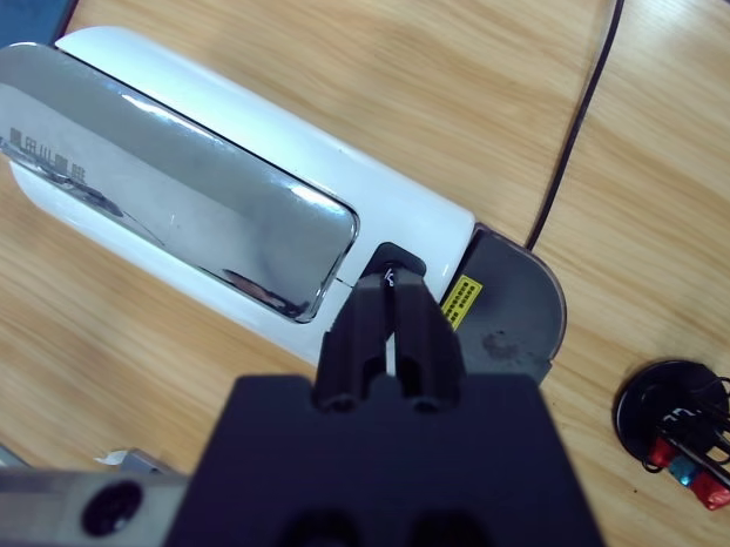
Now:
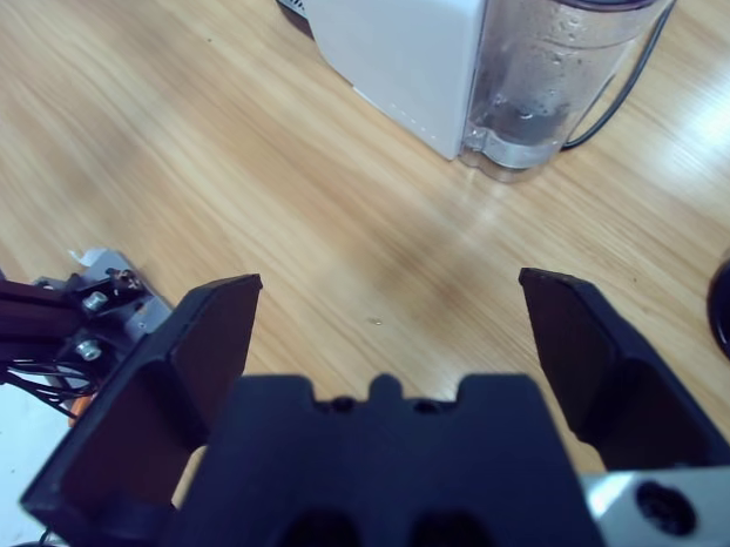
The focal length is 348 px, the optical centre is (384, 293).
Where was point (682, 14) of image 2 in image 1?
[592, 123]
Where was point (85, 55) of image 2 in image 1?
[10, 263]
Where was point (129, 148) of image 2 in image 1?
[101, 357]
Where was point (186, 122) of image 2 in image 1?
[141, 325]
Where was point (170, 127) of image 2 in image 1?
[129, 332]
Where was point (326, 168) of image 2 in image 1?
[283, 350]
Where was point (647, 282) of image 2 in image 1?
[563, 404]
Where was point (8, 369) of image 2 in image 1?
out of view
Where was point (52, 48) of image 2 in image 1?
out of view
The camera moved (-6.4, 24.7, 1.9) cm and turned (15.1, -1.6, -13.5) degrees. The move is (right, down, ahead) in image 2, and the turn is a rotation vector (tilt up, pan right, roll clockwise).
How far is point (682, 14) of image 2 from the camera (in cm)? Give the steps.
Same point in image 1: (592, 123)
Lens distortion: too large to triangulate
Estimated depth ≈ 31.5 cm
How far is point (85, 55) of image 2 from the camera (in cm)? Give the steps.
Same point in image 1: (10, 263)
Lens distortion: too large to triangulate
Estimated depth ≈ 38.8 cm
